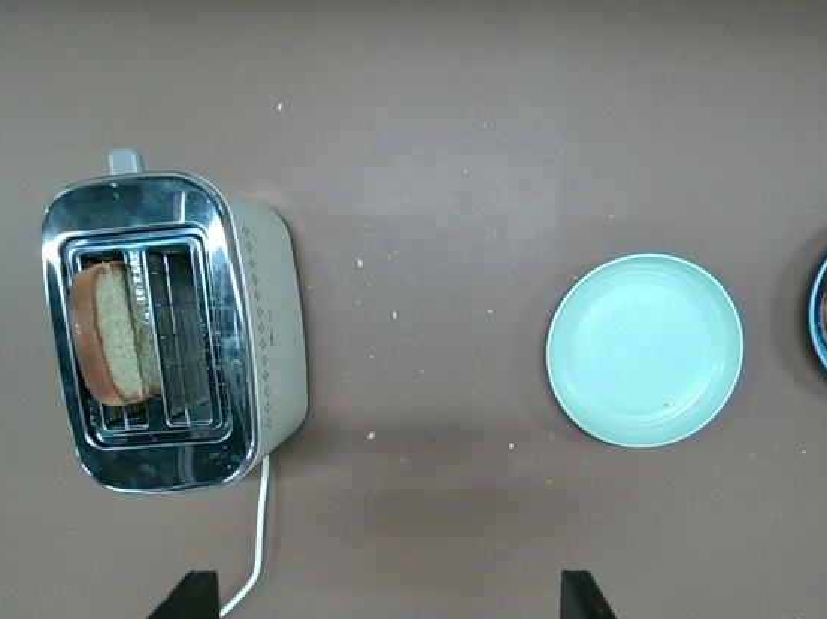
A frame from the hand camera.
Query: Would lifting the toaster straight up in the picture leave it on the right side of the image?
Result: no
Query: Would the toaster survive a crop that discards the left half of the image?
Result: no
